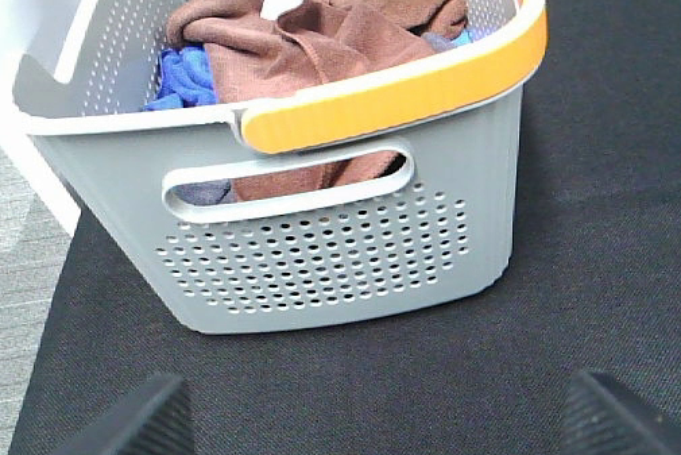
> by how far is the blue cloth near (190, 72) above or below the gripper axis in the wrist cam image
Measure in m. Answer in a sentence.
Measured in the wrist cam image, the blue cloth near (190, 72)'s vertical distance from the end effector's aim line is 0.017 m up.
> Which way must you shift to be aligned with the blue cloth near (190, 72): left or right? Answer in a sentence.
The blue cloth near (190, 72) lies to the gripper's left.
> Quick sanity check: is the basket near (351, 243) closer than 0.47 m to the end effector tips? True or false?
True.
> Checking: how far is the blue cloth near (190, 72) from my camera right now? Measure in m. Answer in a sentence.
The depth of the blue cloth near (190, 72) is 0.497 m.
